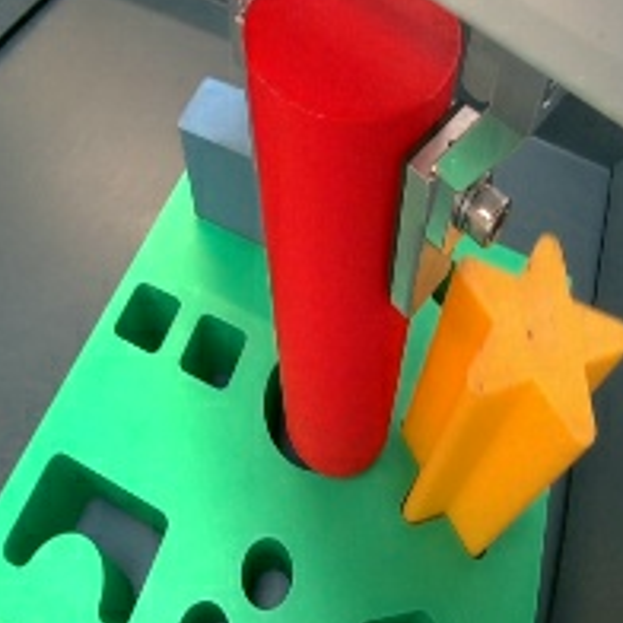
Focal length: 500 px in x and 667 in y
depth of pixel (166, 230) 28.3 centimetres
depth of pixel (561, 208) 36.3 centimetres
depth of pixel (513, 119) 10.0 centimetres
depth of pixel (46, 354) 30.6 centimetres
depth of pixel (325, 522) 21.9 centimetres
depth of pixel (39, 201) 35.5 centimetres
